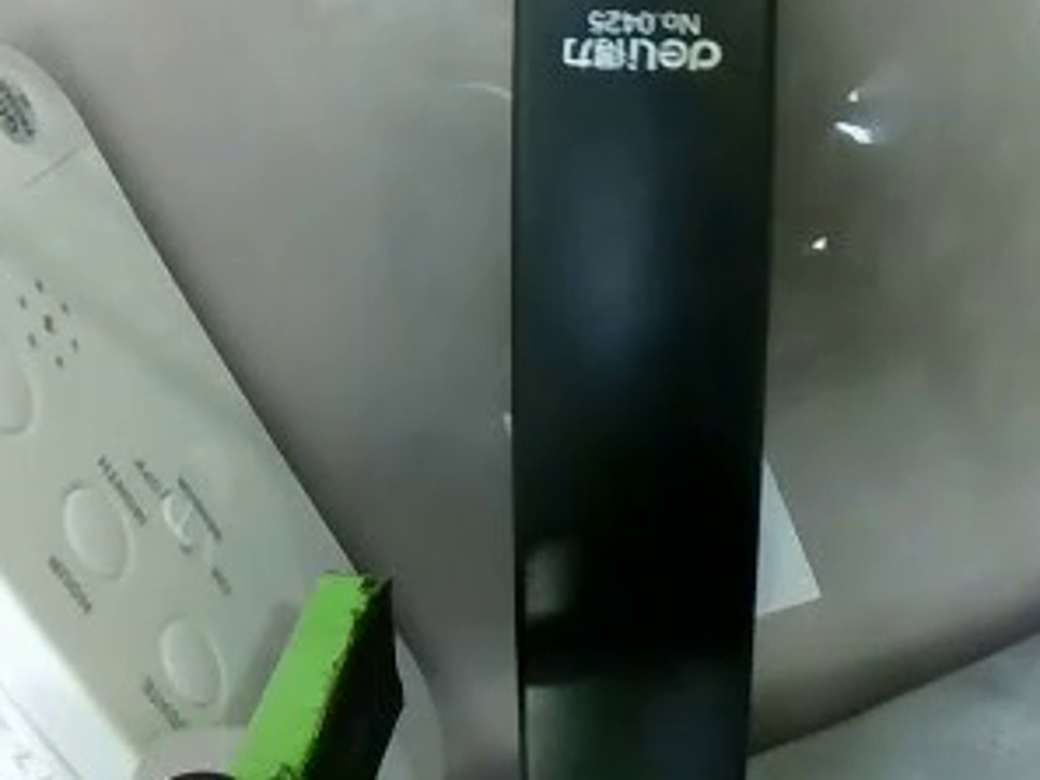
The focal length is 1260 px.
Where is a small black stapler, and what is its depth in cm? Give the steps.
Position in the image: (639, 376)
Endpoints: (512, 359), (764, 362)
Span in pixels = sqrt((764 - 512)**2 + (362 - 359)**2) = 252 px
Actual span ~ 2.9 cm
Distance from the camera = focal length * actual span / span in pixels = 1260 * 2.9 / 252 = 14.5 cm
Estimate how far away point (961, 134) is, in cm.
17.7
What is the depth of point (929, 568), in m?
0.20
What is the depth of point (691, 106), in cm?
13.6
